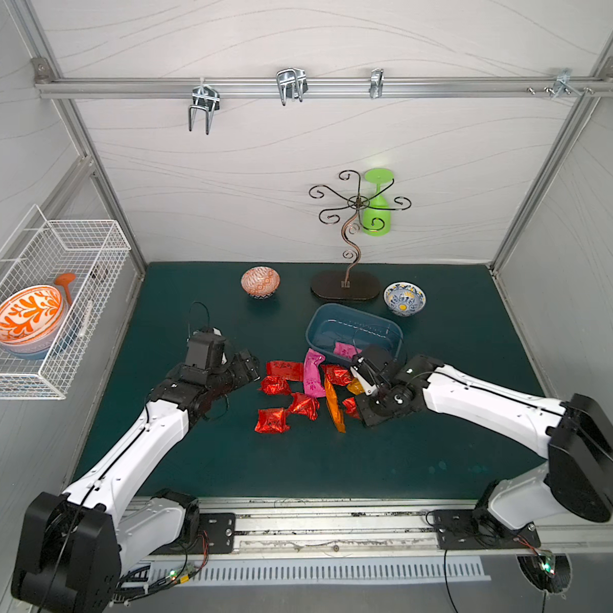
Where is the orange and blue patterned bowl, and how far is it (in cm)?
(260, 281), 117.7 cm
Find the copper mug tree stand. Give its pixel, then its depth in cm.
(345, 285), 117.1 cm
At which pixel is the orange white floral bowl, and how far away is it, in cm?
(27, 321), 65.4 cm
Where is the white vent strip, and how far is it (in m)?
(177, 571), 0.694 m
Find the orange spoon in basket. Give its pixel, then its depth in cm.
(66, 278), 76.0 cm
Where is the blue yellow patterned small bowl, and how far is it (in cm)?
(407, 299), 113.5 cm
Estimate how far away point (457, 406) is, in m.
0.552
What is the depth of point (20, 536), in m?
0.404
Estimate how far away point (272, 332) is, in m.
0.993
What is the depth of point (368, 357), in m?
0.672
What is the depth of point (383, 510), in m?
0.784
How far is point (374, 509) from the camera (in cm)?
78.4
